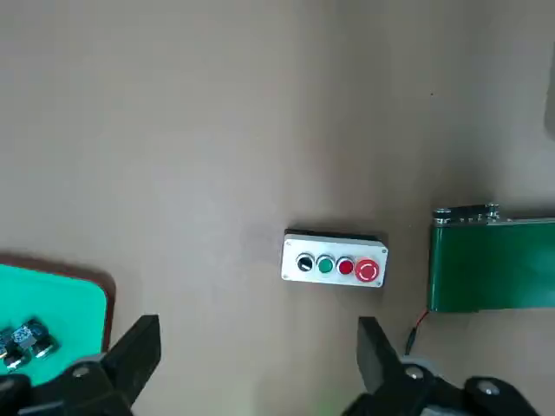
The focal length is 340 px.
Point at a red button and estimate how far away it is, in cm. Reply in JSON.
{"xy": [367, 270], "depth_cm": 53.6}
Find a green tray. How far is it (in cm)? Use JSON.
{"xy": [70, 305], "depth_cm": 61.9}
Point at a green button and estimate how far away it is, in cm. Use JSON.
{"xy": [324, 264], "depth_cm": 54.3}
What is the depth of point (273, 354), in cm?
66.0
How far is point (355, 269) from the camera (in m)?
0.543
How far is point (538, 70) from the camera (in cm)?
56.0
